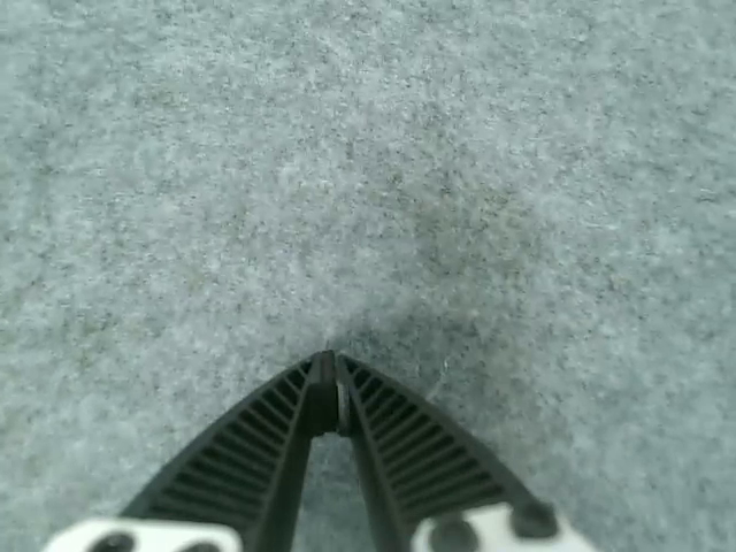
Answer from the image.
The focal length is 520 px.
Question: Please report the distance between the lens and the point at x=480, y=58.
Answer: The point at x=480, y=58 sits about 20.3cm away.

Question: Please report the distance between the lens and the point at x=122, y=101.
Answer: The point at x=122, y=101 sits about 17.3cm away.

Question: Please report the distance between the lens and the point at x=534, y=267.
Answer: The point at x=534, y=267 sits about 17.5cm away.

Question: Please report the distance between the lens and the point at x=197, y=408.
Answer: The point at x=197, y=408 sits about 14.5cm away.

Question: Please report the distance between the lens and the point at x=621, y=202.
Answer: The point at x=621, y=202 sits about 18.9cm away.

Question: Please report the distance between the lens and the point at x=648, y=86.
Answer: The point at x=648, y=86 sits about 21.0cm away.

